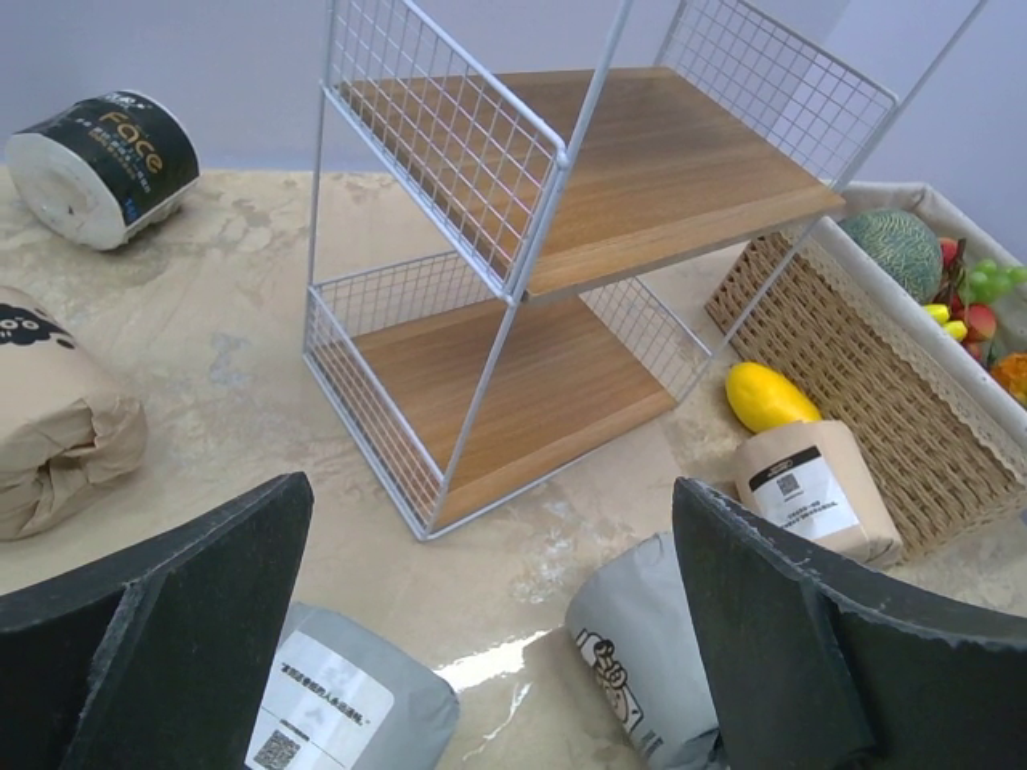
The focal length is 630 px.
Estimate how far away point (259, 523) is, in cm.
11.8
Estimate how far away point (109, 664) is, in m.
0.07
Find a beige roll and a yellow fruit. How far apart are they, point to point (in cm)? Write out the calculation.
Beige roll: at (73, 429), depth ≈ 34.5 cm
Yellow fruit: at (764, 400), depth ≈ 60.4 cm
Offset across the image ≈ 48.5 cm
Depth offset = 60.4 − 34.5 = 25.9 cm
Total distance = √(offset across the image² + depth offset²) = √(48.5² + 25.9²) = 55.0 cm
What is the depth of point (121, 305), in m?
0.51
